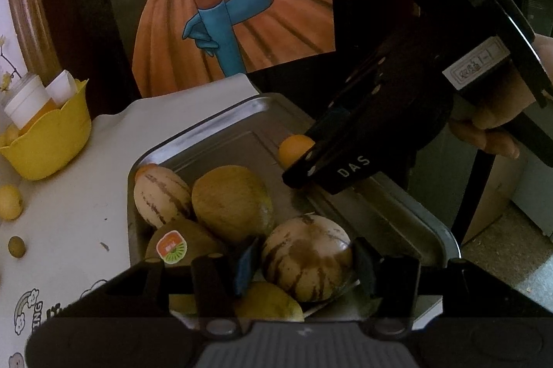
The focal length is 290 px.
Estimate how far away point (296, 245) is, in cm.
13.8
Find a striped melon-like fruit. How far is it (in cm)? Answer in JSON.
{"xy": [162, 195], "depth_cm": 20.2}
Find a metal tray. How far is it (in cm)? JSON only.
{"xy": [245, 135], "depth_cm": 31.2}
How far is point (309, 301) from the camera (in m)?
0.137
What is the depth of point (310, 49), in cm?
81.0
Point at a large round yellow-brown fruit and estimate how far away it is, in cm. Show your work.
Position in the image: (230, 200)
Endpoints: (195, 213), (268, 195)
Size in pixels = sqrt((268 - 195)^2 + (213 - 195)^2) = 75 px
Physical size: about 5.0 cm
Distance from the camera = focal length * physical size / size in pixels = 290 * 5.0 / 75 = 19.3 cm
